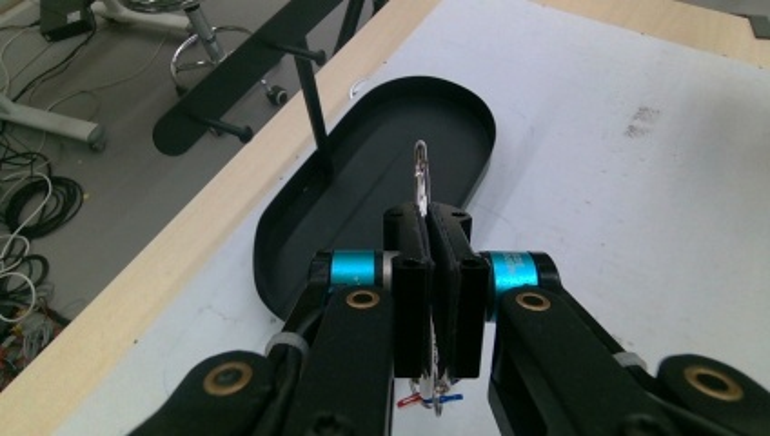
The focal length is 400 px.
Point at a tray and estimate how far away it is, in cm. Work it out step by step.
Pixel: (391, 137)
Edge pixels: (254, 250), (483, 105)
Size in pixels = √((483 − 254)² + (250 − 105)²) = 271 px
Physical size ≈ 27.4 cm
Distance = focal length × physical size ÷ size in pixels = 400 × 27.4 ÷ 271 = 40.4 cm
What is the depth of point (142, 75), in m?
1.525
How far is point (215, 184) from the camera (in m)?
0.443
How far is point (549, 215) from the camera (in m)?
0.371
